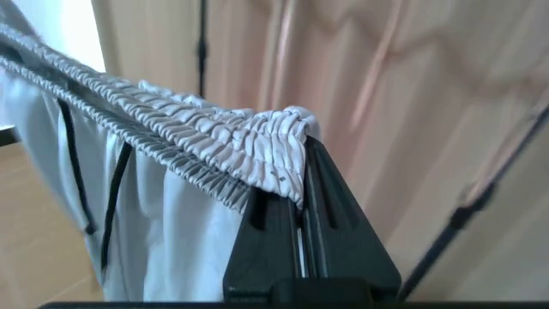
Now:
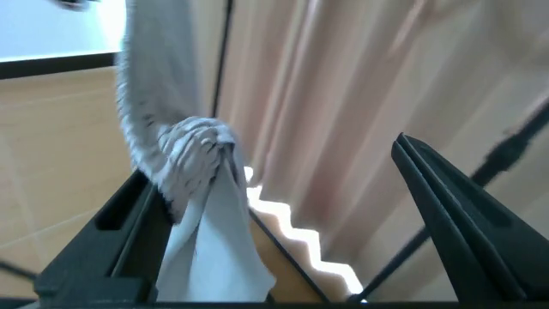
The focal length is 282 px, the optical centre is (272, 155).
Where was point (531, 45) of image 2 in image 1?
[481, 82]
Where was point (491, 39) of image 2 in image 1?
[445, 77]
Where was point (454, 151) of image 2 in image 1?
[432, 180]
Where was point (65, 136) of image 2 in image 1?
[49, 202]
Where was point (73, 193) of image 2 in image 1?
[61, 264]
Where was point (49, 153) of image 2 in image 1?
[33, 223]
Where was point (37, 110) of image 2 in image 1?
[18, 179]
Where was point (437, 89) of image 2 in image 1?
[406, 125]
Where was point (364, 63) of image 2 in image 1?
[335, 107]
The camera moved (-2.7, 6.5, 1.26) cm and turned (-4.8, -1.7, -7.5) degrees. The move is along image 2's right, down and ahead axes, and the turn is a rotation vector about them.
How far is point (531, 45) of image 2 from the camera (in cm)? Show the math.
Same point in image 1: (481, 82)
Lens distortion: small
Without the rotation = (481, 82) rotated by (4.8, 1.7, 7.5) degrees = (509, 84)
Shift in y = 84 − 45 = 39 px
Pixels from centre = 84 − 155 = -71 px
Depth = (focal length × move down − pixels from centre × move ahead) / shift = (282 × 6.5 − (-71) × 1.26) / 39 = (1833 − (-89.46)) / 39 = 1922.46 / 39 = 49.3 cm
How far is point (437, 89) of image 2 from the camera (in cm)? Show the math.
Same point in image 1: (406, 125)
Lens distortion: small
Without the rotation = (406, 125) rotated by (4.8, 1.7, 7.5) degrees = (422, 119)
Shift in y = 119 − 89 = 30 px
Pixels from centre = 119 − 155 = -36 px
Depth = (focal length × move down − pixels from centre × move ahead) / shift = (282 × 6.5 − (-36) × 1.26) / 30 = (1833 − (-45.36)) / 30 = 1878.36 / 30 = 62.6 cm
